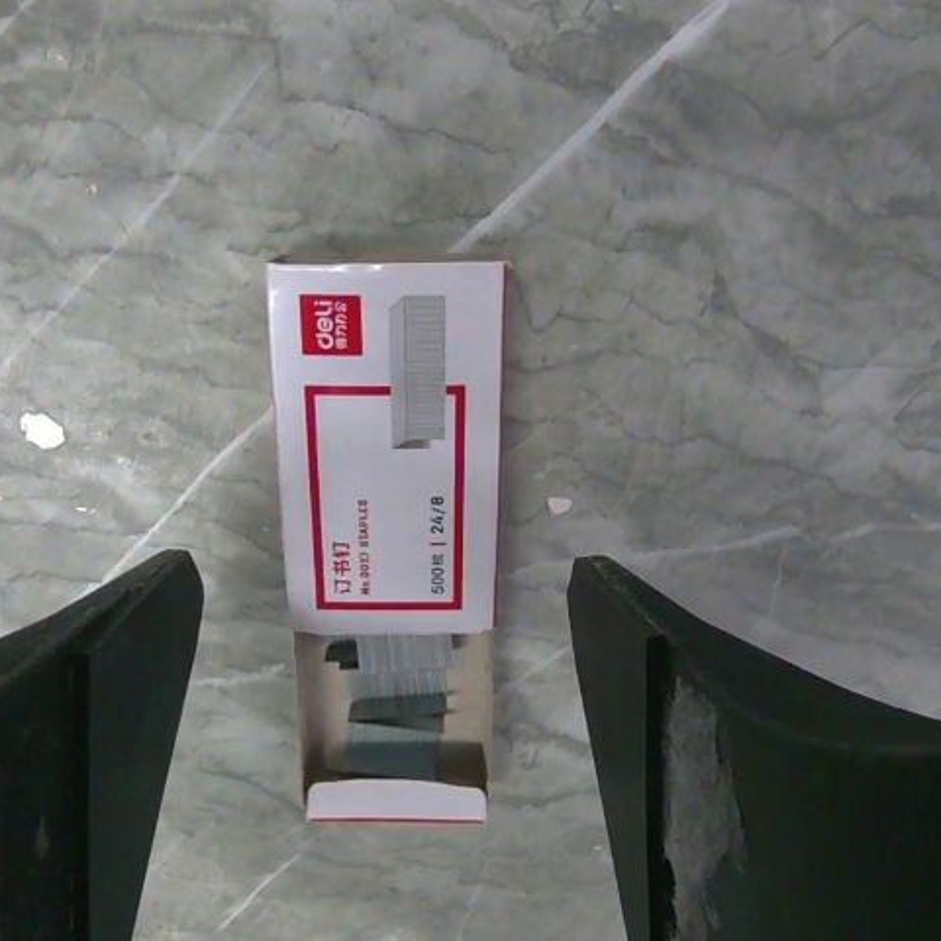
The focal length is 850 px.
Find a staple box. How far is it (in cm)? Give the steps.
Pixel: (389, 442)
Edges: (283, 541), (496, 541)
Span in pixels = 496 - 283 = 213 px
Real span: about 3.8 cm
Distance = focal length * real span / span in pixels = 850 * 3.8 / 213 = 15.2 cm
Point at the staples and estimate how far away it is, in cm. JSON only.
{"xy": [393, 687], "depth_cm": 17.2}
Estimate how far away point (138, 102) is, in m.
0.138
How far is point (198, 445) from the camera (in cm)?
15.9
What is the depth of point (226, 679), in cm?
17.7
